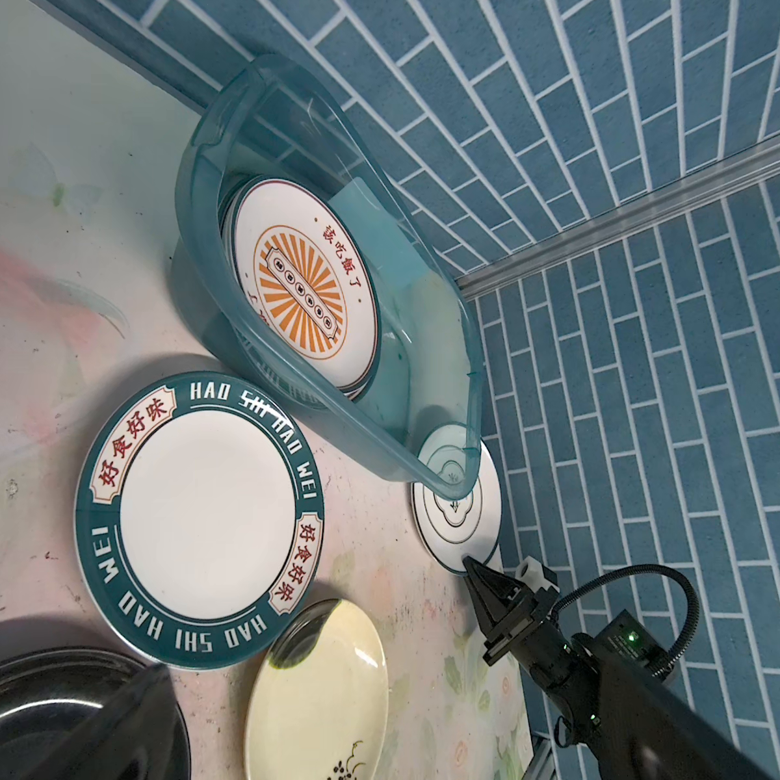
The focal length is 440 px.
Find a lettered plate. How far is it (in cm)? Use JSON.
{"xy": [201, 499], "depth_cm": 30.2}
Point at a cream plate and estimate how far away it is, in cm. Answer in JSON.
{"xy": [322, 684], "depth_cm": 35.4}
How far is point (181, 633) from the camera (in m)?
0.26
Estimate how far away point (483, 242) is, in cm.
69.5
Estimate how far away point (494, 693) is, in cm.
60.0
